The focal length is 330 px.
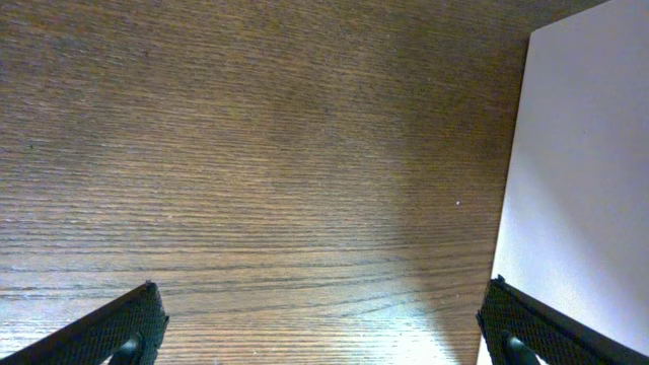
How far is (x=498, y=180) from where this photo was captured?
168 millimetres

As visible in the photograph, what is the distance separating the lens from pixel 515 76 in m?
0.163

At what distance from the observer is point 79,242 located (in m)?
0.136

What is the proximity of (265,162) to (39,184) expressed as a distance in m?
0.090

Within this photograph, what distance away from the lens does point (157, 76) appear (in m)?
0.134

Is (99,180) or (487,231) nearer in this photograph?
(99,180)

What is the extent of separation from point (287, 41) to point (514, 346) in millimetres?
134

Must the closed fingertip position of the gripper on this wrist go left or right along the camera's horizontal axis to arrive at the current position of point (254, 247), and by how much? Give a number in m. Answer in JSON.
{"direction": "left", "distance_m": 0.032}

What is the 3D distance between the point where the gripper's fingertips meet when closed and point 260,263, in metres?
0.063

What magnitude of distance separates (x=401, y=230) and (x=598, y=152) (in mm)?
84

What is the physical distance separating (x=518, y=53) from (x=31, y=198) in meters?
0.227

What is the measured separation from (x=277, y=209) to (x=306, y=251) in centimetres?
2.5

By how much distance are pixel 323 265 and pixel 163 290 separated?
72 millimetres

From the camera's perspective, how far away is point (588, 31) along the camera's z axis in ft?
0.421

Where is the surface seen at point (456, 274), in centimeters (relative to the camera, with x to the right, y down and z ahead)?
(6.8, 4.7, 17.0)

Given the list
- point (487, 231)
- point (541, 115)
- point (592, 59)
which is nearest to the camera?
point (592, 59)

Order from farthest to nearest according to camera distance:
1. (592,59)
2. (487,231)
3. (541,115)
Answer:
(487,231)
(541,115)
(592,59)

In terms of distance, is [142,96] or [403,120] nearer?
[142,96]

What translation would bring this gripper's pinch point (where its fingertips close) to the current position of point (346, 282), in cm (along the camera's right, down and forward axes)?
(1.1, 1.4, 6.4)

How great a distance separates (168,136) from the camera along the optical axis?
0.137 metres

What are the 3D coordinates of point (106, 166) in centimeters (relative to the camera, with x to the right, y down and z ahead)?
(-9.0, -0.7, 13.4)

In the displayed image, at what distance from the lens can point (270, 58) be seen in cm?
14.1

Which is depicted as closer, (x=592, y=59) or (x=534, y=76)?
(x=592, y=59)

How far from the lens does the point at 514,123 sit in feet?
0.543

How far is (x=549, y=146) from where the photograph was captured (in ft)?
0.469

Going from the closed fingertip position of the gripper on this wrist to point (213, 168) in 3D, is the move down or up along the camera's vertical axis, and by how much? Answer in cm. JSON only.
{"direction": "up", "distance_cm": 4.0}

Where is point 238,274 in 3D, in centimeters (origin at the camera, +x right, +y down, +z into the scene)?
(-4.0, 4.1, 15.0)
